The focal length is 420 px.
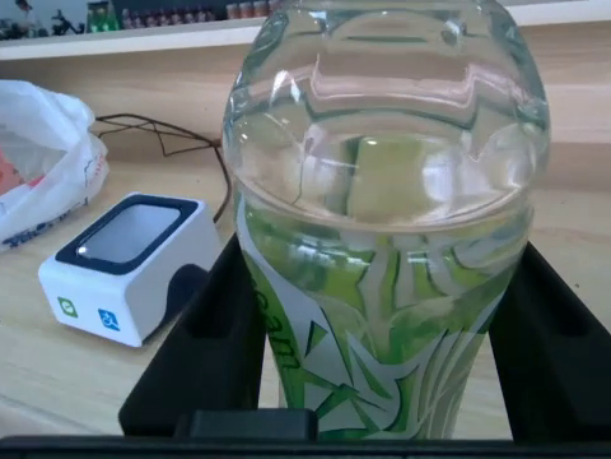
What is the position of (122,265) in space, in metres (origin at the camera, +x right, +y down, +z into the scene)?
(-0.132, 0.027, 0.314)

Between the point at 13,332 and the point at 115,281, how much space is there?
14.4 cm

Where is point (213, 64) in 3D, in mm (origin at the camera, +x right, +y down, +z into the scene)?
(-146, -265, 678)

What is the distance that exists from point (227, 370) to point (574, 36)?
54.5cm

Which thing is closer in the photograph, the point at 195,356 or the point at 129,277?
the point at 195,356

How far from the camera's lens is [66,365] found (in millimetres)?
329

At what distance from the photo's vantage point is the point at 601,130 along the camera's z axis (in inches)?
18.90

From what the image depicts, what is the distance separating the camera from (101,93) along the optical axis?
81.0cm

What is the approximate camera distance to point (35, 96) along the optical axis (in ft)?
1.942

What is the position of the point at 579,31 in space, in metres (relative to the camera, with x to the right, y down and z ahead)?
(0.310, -0.224, 0.436)

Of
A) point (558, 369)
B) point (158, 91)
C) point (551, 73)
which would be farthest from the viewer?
point (158, 91)

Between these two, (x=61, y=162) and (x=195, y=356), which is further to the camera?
(x=61, y=162)

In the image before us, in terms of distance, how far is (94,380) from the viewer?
31.1cm

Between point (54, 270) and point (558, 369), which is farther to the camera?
point (54, 270)

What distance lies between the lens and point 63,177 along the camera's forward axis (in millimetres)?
520

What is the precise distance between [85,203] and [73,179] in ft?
0.142

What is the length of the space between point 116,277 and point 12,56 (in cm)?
62.5

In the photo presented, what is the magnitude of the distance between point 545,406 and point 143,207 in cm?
36.4

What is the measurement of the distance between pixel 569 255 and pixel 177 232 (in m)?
0.326

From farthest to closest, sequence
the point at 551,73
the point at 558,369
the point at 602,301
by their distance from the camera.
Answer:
the point at 551,73, the point at 602,301, the point at 558,369

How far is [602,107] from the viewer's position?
46.7 cm

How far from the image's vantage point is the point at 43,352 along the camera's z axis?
345mm

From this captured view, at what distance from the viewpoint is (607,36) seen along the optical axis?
0.428m
